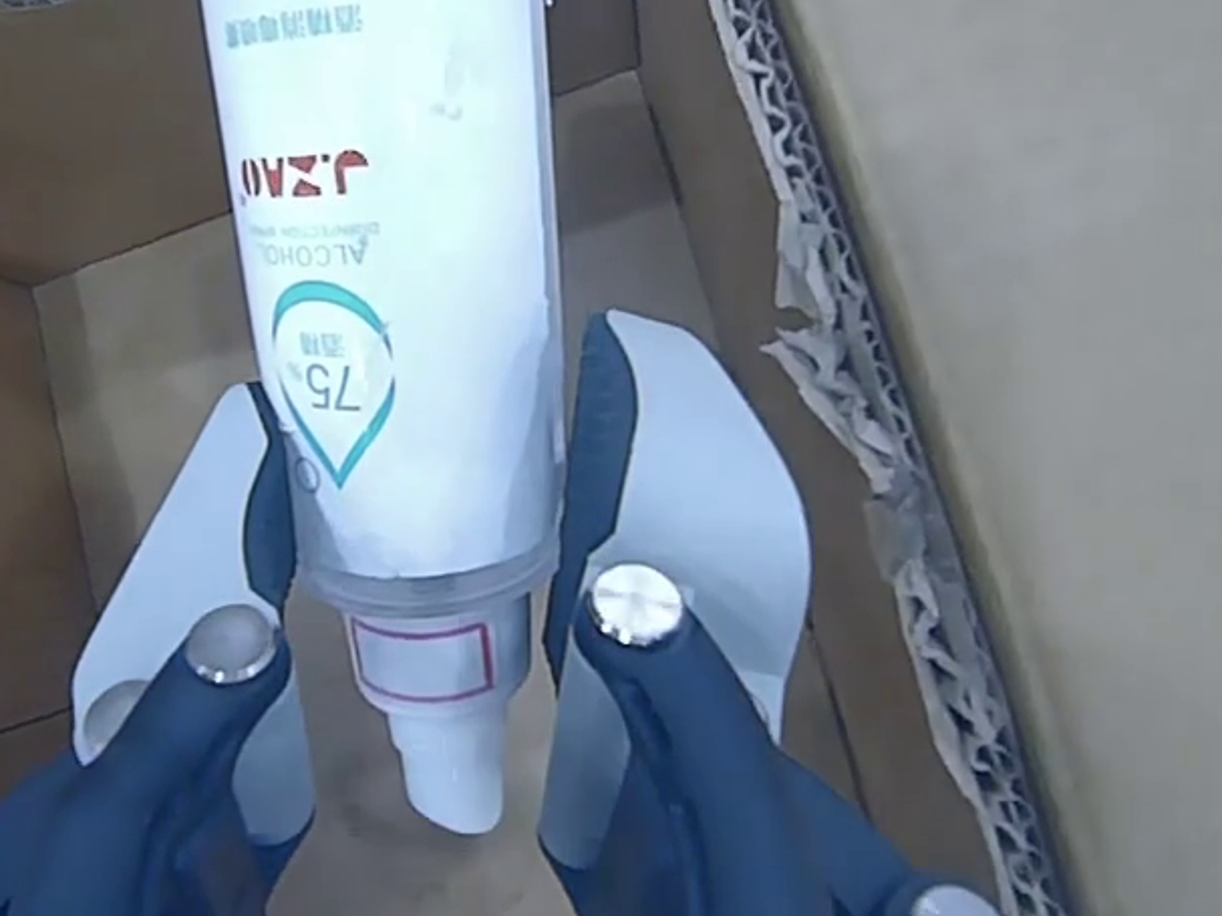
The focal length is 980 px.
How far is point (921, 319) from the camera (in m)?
0.124
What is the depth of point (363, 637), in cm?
11.6
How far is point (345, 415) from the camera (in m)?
0.102
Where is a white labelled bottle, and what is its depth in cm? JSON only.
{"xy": [371, 190], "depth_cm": 9.4}
